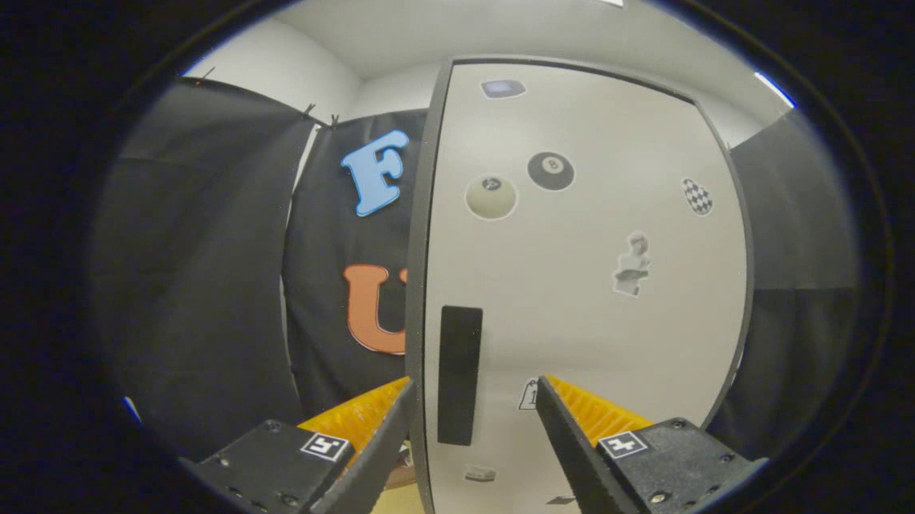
Edge to edge, how wide is the black vertical handle?
Approx. 3.6 cm

the depth at the shoe cabinet door?
Approx. 21.2 cm

